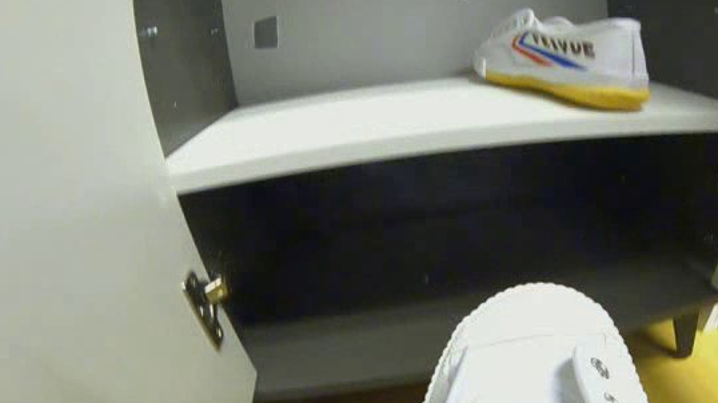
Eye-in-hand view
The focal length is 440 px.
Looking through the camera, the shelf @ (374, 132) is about 266 millimetres away.
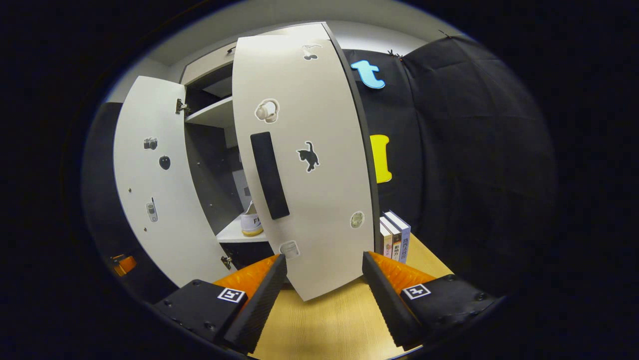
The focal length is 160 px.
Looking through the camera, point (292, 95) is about 255 millimetres away.
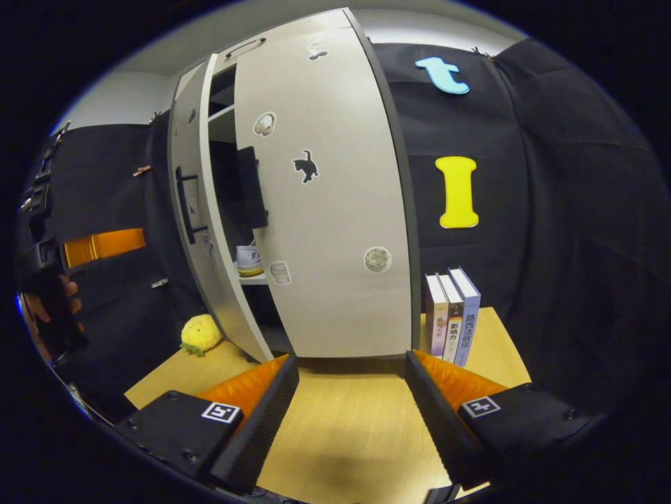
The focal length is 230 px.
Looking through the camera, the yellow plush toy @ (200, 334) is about 632 millimetres away.
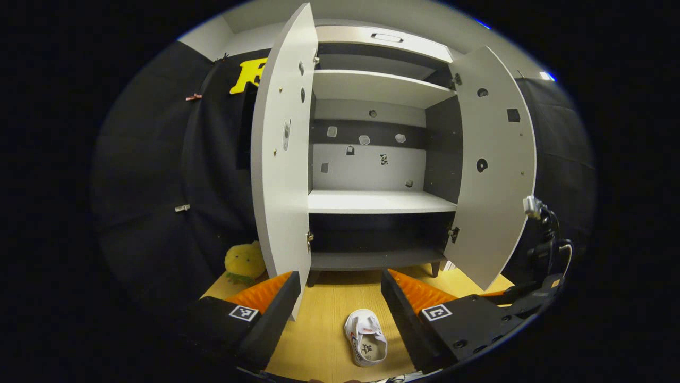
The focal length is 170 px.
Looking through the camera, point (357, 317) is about 321 millimetres away.
